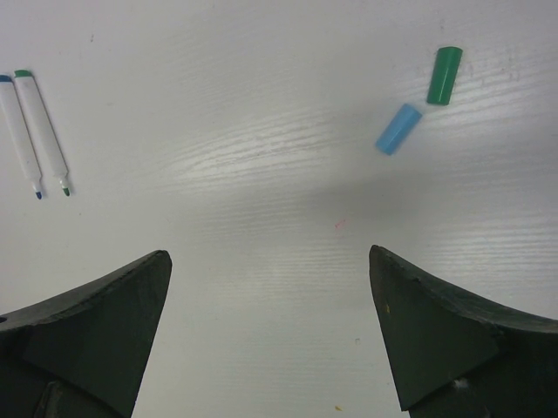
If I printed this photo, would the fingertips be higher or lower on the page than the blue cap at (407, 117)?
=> lower
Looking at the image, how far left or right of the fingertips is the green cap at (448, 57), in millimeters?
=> right by 97 mm
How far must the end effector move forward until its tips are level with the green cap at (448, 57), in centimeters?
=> 10.1 cm
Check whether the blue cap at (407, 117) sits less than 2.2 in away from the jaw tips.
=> no
